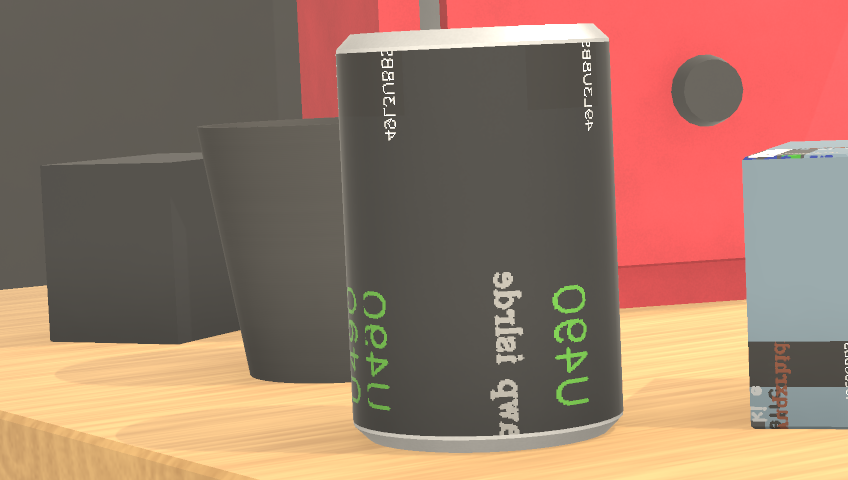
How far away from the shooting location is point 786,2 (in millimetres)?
897

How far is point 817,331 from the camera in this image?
0.60 m

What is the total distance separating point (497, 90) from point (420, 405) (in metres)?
0.08

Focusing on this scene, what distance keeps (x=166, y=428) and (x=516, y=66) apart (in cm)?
15.7

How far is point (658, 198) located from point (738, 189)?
3.4 cm

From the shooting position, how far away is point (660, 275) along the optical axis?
35.63 inches

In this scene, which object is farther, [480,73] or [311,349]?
[311,349]

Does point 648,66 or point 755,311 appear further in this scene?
point 648,66

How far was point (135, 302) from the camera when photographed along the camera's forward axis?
85.6 cm

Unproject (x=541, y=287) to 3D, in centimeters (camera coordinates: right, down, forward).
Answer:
(3.0, 1.2, 58.3)

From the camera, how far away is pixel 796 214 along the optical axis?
596 mm

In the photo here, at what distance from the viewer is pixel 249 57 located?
135.6 centimetres

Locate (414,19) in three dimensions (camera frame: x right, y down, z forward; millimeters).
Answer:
(-4, -85, 874)

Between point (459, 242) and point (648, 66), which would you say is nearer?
point (459, 242)

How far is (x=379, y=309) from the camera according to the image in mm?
593

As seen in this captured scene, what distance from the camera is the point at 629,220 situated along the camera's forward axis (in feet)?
2.91

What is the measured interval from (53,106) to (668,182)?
50.6 centimetres
